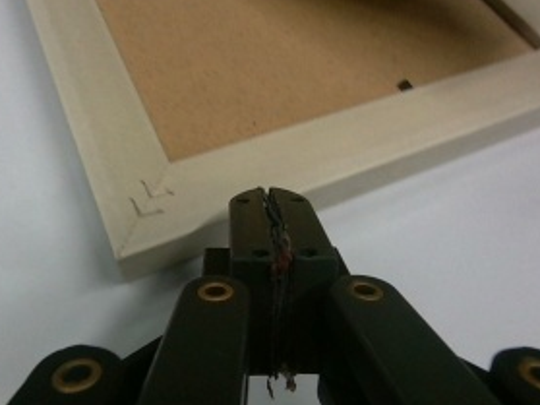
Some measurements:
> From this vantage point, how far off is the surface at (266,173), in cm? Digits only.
11.5
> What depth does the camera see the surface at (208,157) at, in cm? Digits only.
11.7
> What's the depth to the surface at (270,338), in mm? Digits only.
80
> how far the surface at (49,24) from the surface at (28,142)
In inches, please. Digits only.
1.7
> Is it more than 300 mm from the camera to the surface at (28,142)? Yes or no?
No
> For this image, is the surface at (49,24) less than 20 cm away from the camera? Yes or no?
Yes
